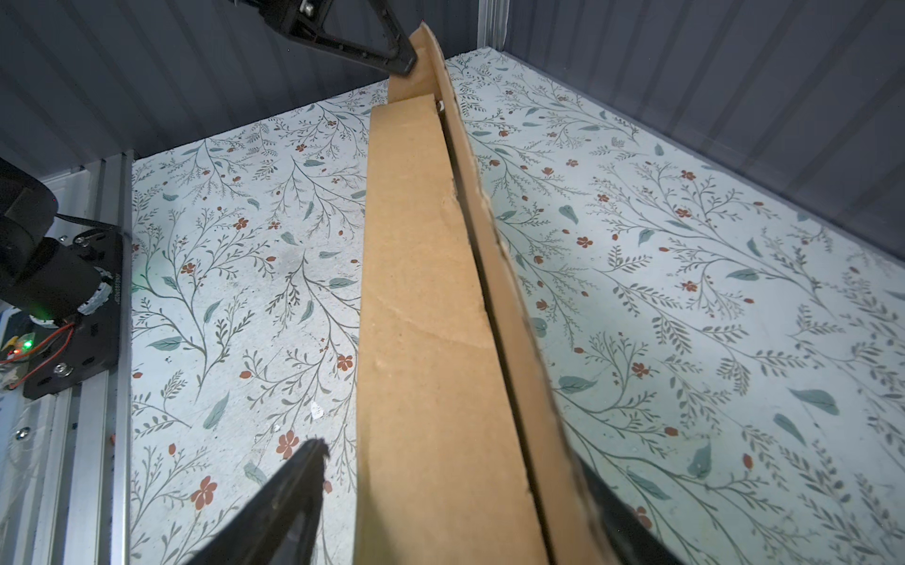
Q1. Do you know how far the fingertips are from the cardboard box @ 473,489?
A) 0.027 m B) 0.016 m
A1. B)

